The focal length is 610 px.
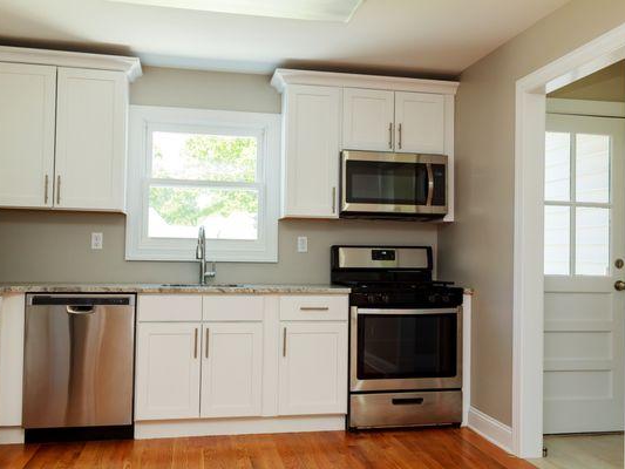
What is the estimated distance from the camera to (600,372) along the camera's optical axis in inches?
146

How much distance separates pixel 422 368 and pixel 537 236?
1076 millimetres

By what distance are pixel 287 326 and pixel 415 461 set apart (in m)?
1.03

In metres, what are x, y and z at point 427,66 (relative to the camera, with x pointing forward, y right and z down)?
(3.98, 0.75, -1.09)

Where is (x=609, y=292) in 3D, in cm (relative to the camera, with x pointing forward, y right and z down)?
(371, 181, 35)

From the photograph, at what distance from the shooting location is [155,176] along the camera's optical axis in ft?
13.4

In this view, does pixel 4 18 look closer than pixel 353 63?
Yes

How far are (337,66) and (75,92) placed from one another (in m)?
1.62

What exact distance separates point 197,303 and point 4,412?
1.15 metres

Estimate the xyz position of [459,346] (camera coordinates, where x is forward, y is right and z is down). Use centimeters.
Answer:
(377, 90, 69)

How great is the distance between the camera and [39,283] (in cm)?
385

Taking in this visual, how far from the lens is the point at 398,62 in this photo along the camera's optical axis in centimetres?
392

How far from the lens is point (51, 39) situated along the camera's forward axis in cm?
359

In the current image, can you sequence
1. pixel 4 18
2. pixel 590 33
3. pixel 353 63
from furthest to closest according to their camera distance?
pixel 353 63
pixel 4 18
pixel 590 33

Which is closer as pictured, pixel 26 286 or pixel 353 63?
pixel 26 286

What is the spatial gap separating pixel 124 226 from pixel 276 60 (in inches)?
56.9

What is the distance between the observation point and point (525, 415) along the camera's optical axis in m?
3.21

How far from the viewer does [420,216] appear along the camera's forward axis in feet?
13.3

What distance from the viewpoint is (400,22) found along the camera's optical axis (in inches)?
128

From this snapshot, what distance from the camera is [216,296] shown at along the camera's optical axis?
3527 millimetres

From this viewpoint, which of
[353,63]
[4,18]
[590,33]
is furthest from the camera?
[353,63]

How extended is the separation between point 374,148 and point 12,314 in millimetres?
2347
